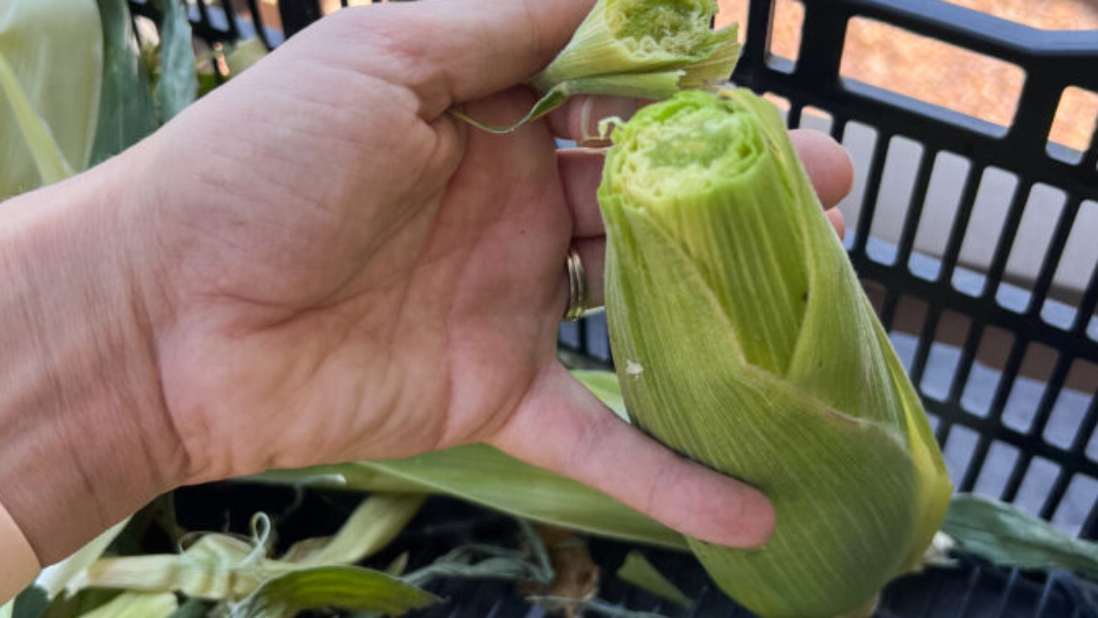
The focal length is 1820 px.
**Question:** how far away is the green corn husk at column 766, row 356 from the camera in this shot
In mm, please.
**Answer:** Seen from the camera, the green corn husk at column 766, row 356 lies at a depth of 441 mm.

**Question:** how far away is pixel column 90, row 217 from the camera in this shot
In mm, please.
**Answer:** Seen from the camera, pixel column 90, row 217 lies at a depth of 477 mm.

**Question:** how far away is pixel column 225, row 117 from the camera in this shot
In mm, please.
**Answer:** Seen from the camera, pixel column 225, row 117 lies at a depth of 474 mm.

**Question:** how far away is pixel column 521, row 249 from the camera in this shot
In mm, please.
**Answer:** Seen from the camera, pixel column 521, row 249 lies at a depth of 530 mm.

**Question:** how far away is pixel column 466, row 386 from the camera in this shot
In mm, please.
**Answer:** Seen from the camera, pixel column 466, row 386 lies at a depth of 525 mm.

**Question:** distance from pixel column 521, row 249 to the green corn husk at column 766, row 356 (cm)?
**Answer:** The distance from pixel column 521, row 249 to the green corn husk at column 766, row 356 is 11.0 cm.

